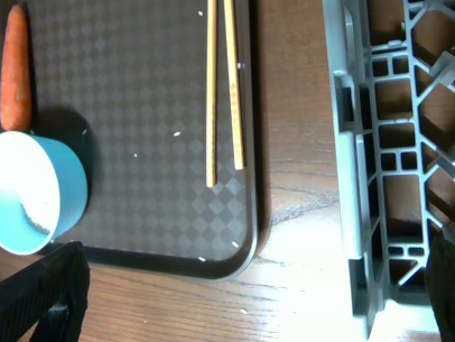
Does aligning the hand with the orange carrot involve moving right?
no
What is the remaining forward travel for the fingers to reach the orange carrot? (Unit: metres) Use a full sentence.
The approach-axis offset between the TCP and the orange carrot is 0.293 metres.
